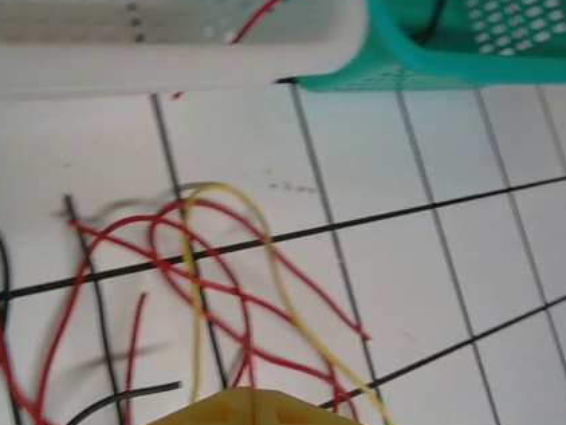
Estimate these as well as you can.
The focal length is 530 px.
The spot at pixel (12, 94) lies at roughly 152 mm from the camera.
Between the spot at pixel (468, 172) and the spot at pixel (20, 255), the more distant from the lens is the spot at pixel (468, 172).
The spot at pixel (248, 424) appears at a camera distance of 76 mm.
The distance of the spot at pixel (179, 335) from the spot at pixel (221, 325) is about 24 mm.
